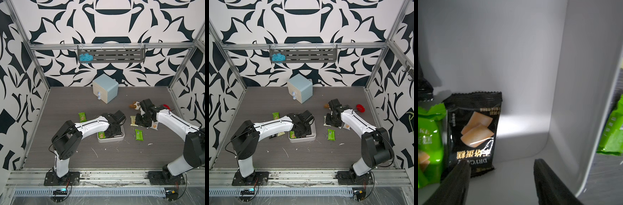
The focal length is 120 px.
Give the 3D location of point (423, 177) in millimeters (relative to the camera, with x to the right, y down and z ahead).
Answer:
(-81, 60, 88)

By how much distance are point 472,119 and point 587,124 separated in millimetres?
90

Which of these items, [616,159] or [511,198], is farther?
[616,159]

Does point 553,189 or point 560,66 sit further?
point 560,66

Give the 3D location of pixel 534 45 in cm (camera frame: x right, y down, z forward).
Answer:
(1.2, -5.0, 11.5)

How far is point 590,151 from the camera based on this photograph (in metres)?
0.103

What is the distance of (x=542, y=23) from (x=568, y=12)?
0.98 inches

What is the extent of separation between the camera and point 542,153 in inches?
6.37

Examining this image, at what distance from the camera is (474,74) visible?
0.329 feet

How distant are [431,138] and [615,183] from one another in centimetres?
32.1

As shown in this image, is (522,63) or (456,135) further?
(522,63)

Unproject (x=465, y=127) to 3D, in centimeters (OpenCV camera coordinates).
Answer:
(-4.6, 2.0, 9.3)

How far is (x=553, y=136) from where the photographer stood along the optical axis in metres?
0.149

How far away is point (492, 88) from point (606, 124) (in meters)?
0.168

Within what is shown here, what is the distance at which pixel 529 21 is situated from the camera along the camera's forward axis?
107 mm

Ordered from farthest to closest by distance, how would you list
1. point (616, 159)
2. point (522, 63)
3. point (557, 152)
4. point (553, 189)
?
1. point (616, 159)
2. point (557, 152)
3. point (522, 63)
4. point (553, 189)

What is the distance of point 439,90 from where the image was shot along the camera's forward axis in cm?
9.1

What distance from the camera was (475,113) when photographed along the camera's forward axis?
0.094 m

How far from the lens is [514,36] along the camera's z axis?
10.5cm

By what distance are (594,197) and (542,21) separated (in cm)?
29.6

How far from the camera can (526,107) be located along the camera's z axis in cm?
13.4

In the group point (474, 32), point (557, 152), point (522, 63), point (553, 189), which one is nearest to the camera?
point (553, 189)

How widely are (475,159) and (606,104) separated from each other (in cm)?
10.8
